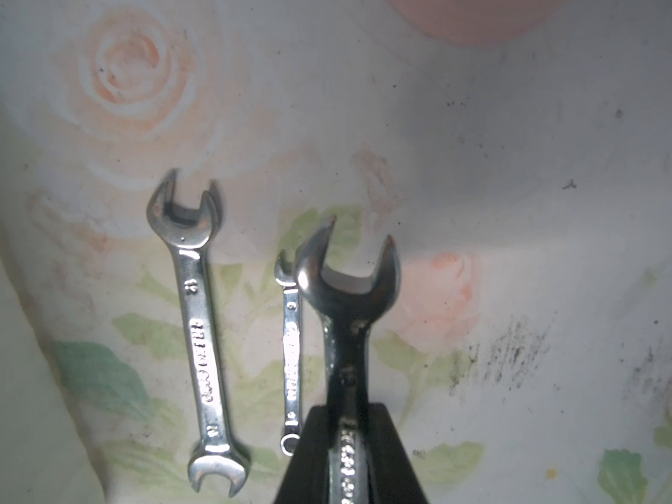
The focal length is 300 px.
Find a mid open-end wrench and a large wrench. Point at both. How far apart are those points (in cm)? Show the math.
Mid open-end wrench: pixel (184, 229), depth ≈ 12.4 cm
Large wrench: pixel (349, 300), depth ≈ 8.9 cm
Gap in the image plane ≈ 7.0 cm
Depth gap = 12.4 − 8.9 = 3.5 cm
Straight-line distance = √(gap in the image plane² + depth gap²) = √(7.0² + 3.5²) = 7.8 cm
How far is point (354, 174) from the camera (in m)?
0.127
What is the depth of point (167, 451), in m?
0.155
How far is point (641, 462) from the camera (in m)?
0.177
